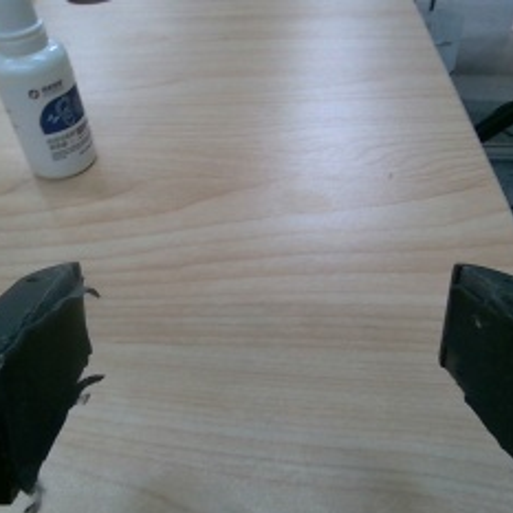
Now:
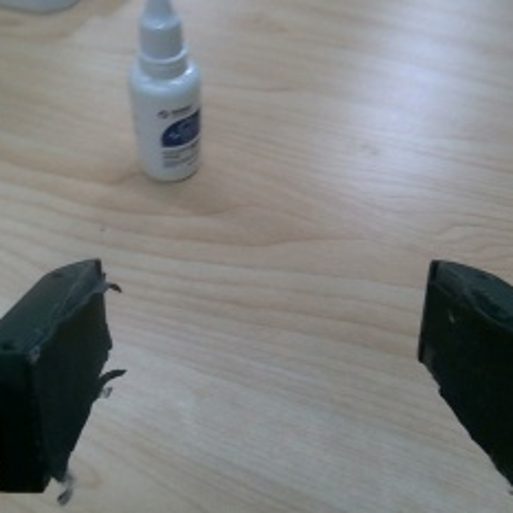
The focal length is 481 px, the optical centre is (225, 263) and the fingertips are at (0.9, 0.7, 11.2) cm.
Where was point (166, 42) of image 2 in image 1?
[18, 13]
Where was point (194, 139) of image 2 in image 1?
[79, 123]
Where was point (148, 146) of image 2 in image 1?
[31, 139]
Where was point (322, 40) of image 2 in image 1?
[206, 38]
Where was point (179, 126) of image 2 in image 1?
[55, 106]
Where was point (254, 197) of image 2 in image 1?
[159, 171]
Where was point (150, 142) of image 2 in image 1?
[31, 132]
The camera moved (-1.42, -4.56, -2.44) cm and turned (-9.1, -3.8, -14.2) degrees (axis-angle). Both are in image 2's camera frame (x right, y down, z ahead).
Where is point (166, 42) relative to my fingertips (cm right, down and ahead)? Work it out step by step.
In image 1: (18, 13)
Lens distortion: small
Without the rotation = (18, 13) rotated by (9.1, 3.8, 14.2) degrees = (117, -131)
Disparity in y = -131 - 42 = -173 px
Pixels from centre = -131 - 263 = -394 px
Depth = (focal length * move down - pixels from centre * move ahead) / disparity = (481 * (-4.56) - (-394) * (-2.44)) / (-173) = (-2193.36 - 961.36) / (-173) = -3154.72 / (-173) = 18.2 cm
Right of the camera = (x - centre x) * depth / focal length = (166 - 225) * 18.2 / 481 = -2.2 cm
Down from the camera = (y - centre y) * depth / focal length = (42 - 263) * 18.2 / 481 = -8.4 cm
Offset = (right, down, depth) - fingertips = (-2.2, -8.4, 18.2) - (0.9, 0.7, 11.2) = (-3.1, -9.1, 7.0) cm
Would closing now pinch that exact spot? no
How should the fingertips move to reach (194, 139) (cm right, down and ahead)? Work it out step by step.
In image 1: (79, 123)
Lens distortion: small
Without the rotation = (79, 123) rotated by (9.1, 3.8, 14.2) degrees = (155, 9)
Disparity in y = 9 - 139 = -130 px
Pixels from centre = 9 - 263 = -254 px
Depth = (focal length * move down - pixels from centre * move ahead) / disparity = (481 * (-4.56) - (-254) * (-2.44)) / (-130) = (-2193.36 - 619.76) / (-130) = -2813.12 / (-130) = 21.6 cm
Right of the camera = (x - centre x) * depth / focal length = (194 - 225) * 21.6 / 481 = -1.4 cm
Down from the camera = (y - centre y) * depth / focal length = (139 - 263) * 21.6 / 481 = -5.6 cm
Offset = (right, down, depth) - fingertips = (-1.4, -5.6, 21.6) - (0.9, 0.7, 11.2) = (-2.3, -6.3, 10.4) cm
Would closing now pinch that exact spot? no
